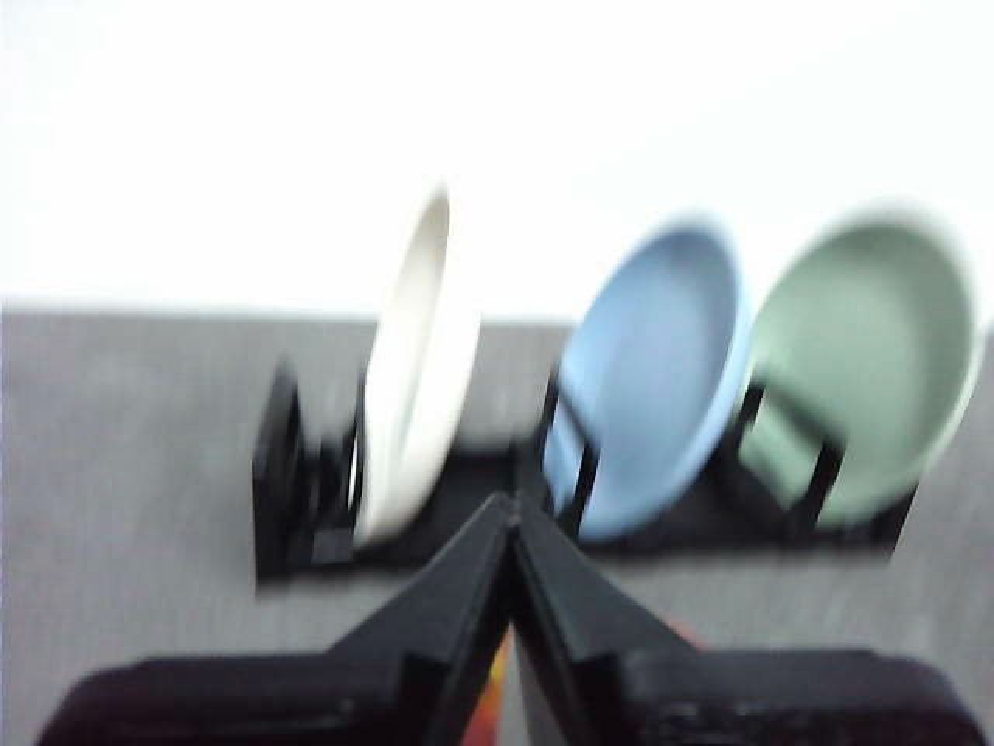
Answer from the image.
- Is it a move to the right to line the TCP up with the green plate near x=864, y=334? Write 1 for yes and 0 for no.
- 1
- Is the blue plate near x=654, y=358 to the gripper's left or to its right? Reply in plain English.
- With the gripper as reference, the blue plate near x=654, y=358 sits to the right.
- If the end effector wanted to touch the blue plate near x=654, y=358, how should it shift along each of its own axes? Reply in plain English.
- The TCP reaches the blue plate near x=654, y=358 after a tool-frame translation of 9.6 cm right, 8.4 cm down and 33.9 cm forward.
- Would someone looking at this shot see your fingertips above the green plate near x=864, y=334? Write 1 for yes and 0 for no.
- 0.
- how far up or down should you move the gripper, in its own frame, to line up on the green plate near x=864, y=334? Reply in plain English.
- The up/down offset of the green plate near x=864, y=334 from the tool axis, in the end effector's frame, is 7.4 cm down.
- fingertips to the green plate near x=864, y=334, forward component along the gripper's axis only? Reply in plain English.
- Counting only the direction the gripper points, the green plate near x=864, y=334 is ahead of the jaw tips by 36.0 cm.
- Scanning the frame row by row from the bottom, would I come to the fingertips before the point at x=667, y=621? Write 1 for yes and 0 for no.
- 0.
